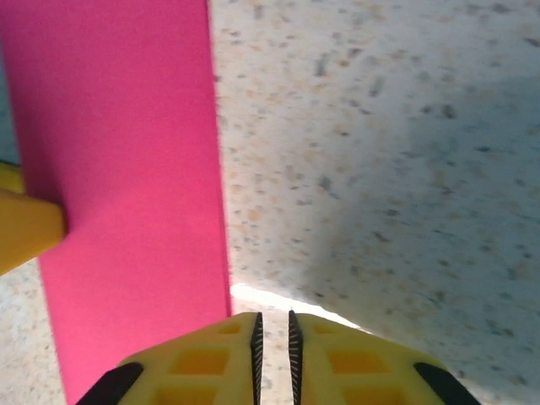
Between the spot at (202,294) and the spot at (473,75), the lens is nearest to the spot at (473,75).
Comparing how far the spot at (117,267) and the spot at (426,219) are from the camera, the nearer is the spot at (426,219).
From the spot at (473,75) to the spot at (213,347) it is 0.08 m.
Measured from the camera, the spot at (468,241) is 0.08 m away.
The estimated distance from the spot at (468,241) to the spot at (202,294) is 0.09 m.
The spot at (473,351) is at a depth of 0.08 m.
Relative to the camera, the spot at (213,347) sits at a depth of 0.07 m.
